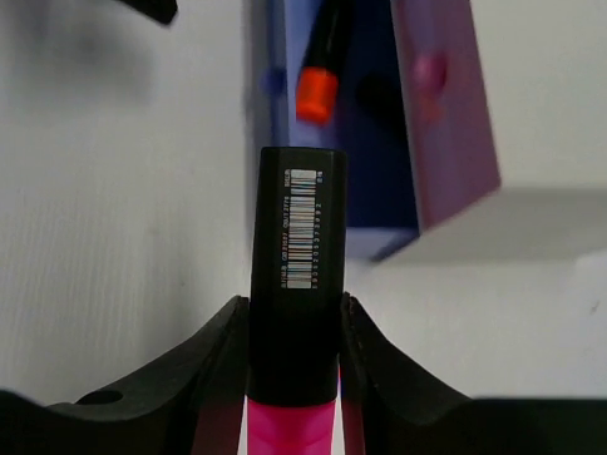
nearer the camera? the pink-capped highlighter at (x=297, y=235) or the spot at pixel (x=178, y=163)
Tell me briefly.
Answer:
Looks like the pink-capped highlighter at (x=297, y=235).
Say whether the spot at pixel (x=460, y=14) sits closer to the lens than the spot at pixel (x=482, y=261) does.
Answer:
yes
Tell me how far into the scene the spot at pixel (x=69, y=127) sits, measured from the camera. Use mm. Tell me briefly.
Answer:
About 329 mm from the camera.
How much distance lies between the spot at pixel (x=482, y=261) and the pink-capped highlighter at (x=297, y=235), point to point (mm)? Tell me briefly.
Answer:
About 251 mm apart.
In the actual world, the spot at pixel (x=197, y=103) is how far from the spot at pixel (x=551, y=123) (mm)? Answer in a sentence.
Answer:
I get 234 mm.
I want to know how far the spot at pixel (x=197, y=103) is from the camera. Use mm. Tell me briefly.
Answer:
Looks like 349 mm.
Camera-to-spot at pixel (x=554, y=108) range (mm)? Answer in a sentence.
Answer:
It's 201 mm away.
